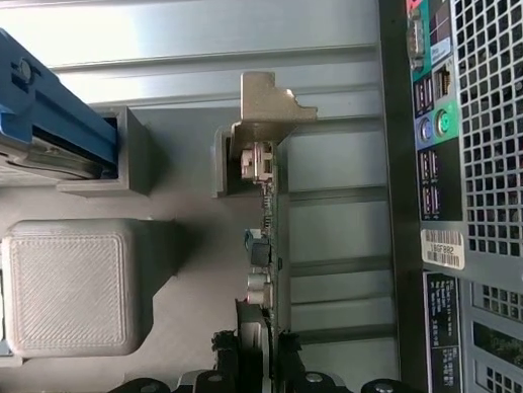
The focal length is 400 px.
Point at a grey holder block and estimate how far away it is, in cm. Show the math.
Location: (83, 280)
Edge pixels: (89, 220), (92, 356)
Size in pixels = √((92 − 89)² + (356 − 220)²) = 136 px
Real size ≈ 2.8 cm
Depth = focal length × real size / size in pixels = 400 × 2.8 / 136 = 8.2 cm
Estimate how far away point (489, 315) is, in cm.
18.9
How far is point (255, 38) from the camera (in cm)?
22.3
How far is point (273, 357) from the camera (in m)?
0.135
